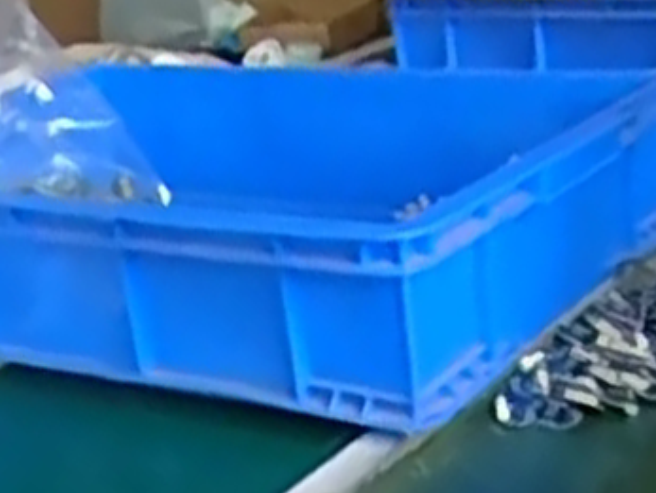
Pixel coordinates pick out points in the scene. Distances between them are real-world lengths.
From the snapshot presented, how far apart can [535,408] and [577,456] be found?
0.056 metres

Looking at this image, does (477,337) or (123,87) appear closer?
(477,337)

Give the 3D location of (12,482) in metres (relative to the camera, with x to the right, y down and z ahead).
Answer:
(-0.216, 0.162, 0.932)

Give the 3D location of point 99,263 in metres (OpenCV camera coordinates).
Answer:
(-0.141, 0.010, 0.842)

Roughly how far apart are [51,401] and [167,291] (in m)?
0.136

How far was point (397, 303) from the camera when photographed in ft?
2.355

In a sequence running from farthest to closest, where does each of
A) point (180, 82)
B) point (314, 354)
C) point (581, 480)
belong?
1. point (180, 82)
2. point (314, 354)
3. point (581, 480)

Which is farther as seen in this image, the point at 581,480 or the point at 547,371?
the point at 547,371

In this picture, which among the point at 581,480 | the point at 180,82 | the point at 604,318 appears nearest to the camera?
the point at 581,480

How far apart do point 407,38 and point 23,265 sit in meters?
0.812

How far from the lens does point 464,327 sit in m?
0.761

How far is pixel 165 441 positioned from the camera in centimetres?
85.7

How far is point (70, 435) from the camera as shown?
89.1 cm

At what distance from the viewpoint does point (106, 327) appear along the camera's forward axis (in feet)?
2.796

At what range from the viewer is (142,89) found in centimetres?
122.9

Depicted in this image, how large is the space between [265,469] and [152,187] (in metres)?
0.347

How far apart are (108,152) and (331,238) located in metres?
0.431

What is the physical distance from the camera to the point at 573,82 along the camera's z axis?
101.9cm

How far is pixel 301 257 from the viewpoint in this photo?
28.68 inches

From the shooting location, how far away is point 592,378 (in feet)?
2.570

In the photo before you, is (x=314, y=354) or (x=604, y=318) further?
(x=604, y=318)

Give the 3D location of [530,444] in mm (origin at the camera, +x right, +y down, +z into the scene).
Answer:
(108, 106, 728)
